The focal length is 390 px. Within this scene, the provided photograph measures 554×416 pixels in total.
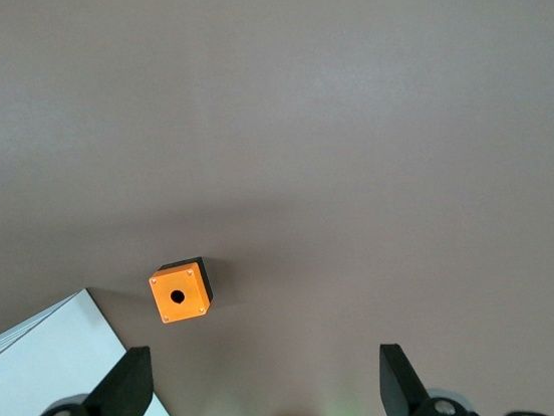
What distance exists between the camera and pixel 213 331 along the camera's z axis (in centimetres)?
68.4

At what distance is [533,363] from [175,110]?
0.757m

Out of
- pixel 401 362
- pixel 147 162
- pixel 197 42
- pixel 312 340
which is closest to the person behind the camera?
pixel 401 362

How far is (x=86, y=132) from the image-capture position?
62.7 centimetres

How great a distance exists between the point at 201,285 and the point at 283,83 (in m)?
0.340

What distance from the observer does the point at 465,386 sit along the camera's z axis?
0.686m

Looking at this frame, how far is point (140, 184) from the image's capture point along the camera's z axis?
0.639 meters

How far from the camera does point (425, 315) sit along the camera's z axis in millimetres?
662

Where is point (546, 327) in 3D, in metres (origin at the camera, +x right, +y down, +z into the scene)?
(0.473, 0.209, 0.657)

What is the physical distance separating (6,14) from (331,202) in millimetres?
573

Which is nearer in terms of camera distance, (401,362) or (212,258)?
(401,362)

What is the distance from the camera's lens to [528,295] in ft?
2.126

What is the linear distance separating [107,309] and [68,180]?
9.08 inches

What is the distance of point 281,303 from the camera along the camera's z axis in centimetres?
66.9

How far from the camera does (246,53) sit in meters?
0.594

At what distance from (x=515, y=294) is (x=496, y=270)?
0.190 ft

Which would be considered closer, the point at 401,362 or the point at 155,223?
the point at 401,362

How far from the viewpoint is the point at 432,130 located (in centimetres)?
60.2

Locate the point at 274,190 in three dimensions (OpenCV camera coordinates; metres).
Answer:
(-0.004, -0.028, 0.632)

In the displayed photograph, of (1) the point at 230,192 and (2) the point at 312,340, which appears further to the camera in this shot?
(2) the point at 312,340

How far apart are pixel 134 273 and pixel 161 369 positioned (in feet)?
0.605

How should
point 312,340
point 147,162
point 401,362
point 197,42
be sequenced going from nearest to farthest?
point 401,362 → point 197,42 → point 147,162 → point 312,340

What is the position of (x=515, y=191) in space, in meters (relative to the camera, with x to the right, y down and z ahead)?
(0.389, -0.027, 0.615)
